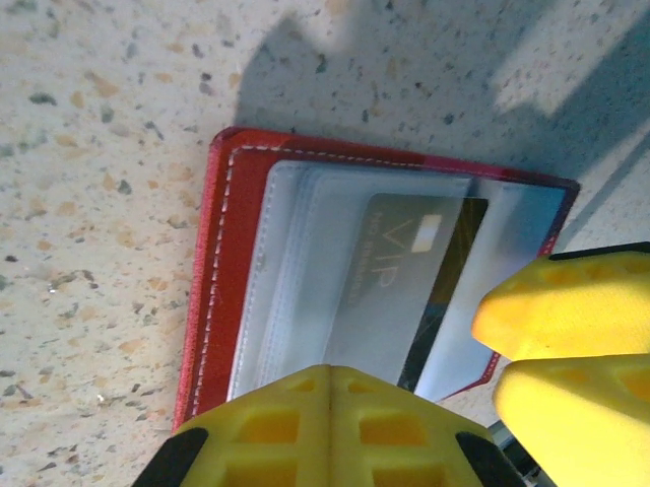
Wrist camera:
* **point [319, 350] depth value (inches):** 4
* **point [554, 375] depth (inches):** 4
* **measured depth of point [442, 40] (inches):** 4
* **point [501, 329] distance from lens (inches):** 5
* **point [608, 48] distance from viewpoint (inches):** 6
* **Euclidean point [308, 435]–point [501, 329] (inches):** 4
